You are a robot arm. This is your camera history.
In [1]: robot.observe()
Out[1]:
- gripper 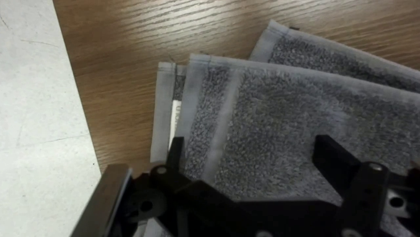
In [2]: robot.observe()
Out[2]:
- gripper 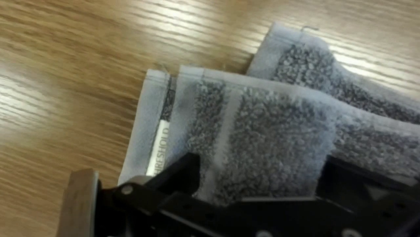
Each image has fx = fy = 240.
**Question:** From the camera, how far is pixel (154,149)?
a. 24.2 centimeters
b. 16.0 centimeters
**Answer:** b

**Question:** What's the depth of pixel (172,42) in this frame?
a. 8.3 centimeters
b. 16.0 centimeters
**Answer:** b

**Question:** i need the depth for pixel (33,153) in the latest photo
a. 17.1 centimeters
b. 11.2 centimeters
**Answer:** a

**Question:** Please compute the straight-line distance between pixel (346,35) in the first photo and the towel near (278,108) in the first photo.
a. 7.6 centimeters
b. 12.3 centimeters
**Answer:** a

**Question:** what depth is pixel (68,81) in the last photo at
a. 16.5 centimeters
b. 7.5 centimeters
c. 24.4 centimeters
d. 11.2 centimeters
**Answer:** a

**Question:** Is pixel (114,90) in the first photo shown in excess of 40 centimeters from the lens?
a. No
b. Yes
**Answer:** a

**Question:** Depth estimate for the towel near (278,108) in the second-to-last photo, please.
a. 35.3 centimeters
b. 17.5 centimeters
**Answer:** b

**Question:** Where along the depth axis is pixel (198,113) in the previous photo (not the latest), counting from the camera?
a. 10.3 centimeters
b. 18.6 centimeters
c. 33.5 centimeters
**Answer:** b

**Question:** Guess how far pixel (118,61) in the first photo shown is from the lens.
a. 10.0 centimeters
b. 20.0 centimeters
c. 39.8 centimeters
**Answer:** b

